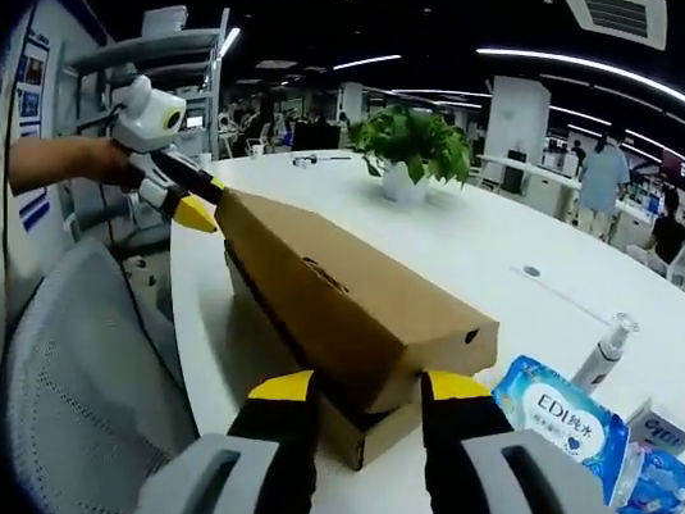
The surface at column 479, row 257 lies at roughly 19.7in from the camera.
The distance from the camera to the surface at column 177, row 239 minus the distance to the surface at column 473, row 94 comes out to -164.8in.
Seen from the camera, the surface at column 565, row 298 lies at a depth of 14.5in.
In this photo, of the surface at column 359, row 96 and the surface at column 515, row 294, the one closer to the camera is the surface at column 515, row 294.
